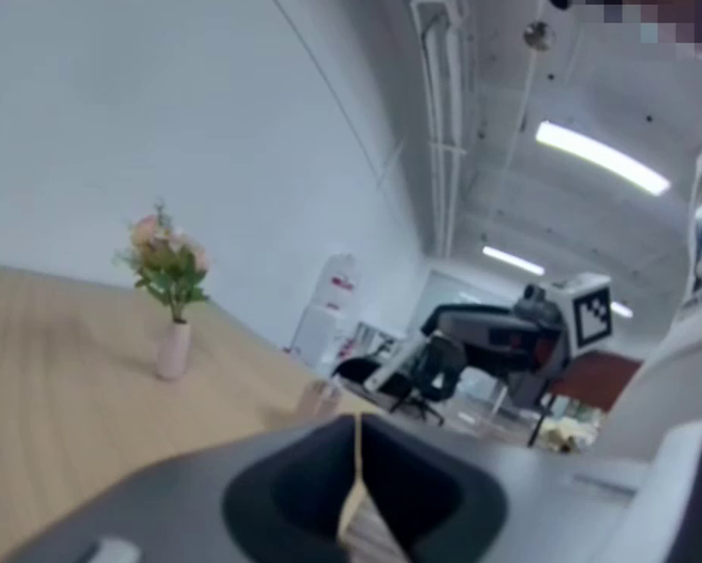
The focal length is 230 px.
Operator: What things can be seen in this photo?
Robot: There is a wooden table, a vase of flowers, a robot arm with a black-and-white marker, a water dispenser, chairs and ceiling lights.
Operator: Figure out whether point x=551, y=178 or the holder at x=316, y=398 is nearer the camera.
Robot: the holder at x=316, y=398
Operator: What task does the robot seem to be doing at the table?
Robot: Handling items on a tabletop
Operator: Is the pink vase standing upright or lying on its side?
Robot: Upright
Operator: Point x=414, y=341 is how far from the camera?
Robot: 25.4 centimetres
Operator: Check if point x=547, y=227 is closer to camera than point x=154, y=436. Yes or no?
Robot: no
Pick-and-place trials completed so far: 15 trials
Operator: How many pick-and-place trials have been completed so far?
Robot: 15 trials have been completed so far.
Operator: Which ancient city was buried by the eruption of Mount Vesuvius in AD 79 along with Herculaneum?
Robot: Pompeii
